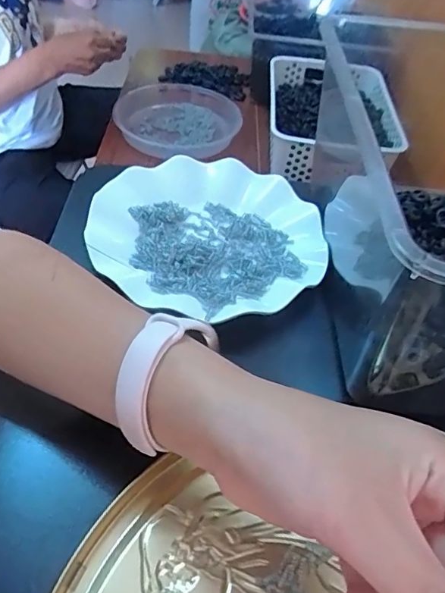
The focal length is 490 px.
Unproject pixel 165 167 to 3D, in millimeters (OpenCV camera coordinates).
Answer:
(-51, -117, 437)

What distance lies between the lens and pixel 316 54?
3.119 ft

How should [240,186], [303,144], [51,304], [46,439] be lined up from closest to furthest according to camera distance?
[51,304] < [46,439] < [240,186] < [303,144]

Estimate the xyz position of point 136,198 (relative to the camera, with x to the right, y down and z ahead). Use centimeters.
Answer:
(-7.3, -8.4, 41.0)

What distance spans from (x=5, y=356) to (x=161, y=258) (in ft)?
0.448

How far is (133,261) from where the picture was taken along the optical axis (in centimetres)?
36.7

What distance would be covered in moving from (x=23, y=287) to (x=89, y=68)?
0.719 m

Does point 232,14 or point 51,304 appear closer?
point 51,304

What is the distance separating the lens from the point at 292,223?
408 millimetres

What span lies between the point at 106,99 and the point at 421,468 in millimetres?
1197

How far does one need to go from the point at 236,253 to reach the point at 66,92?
102.5cm

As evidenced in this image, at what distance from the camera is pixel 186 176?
0.437 metres

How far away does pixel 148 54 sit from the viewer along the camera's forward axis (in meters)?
1.198

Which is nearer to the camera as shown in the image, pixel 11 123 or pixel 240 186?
pixel 240 186

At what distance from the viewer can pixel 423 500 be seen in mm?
178

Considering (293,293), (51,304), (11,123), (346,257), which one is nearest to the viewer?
(51,304)

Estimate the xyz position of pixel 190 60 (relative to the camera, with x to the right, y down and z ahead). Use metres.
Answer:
(-0.076, -0.567, 1.149)

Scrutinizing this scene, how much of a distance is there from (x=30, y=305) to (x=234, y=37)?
140.4 cm

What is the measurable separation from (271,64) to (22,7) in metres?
0.480

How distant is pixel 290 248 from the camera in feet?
1.283

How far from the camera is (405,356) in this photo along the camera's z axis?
27.3cm

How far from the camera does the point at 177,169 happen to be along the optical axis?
0.436 meters

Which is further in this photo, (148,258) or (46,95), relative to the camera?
(46,95)
